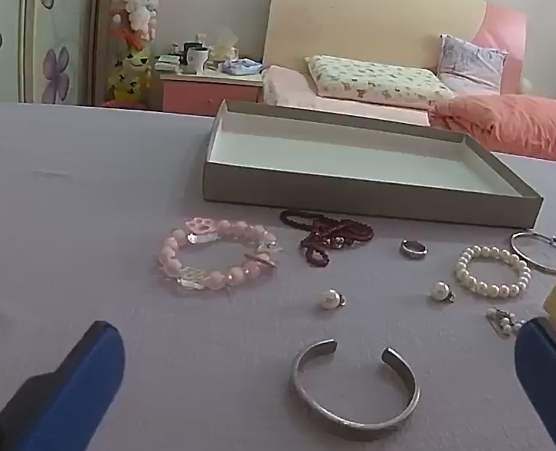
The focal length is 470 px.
shallow grey tray pixel	(371,197)
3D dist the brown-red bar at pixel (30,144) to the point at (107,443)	Not visible
pixel of the silver cuff	(353,389)
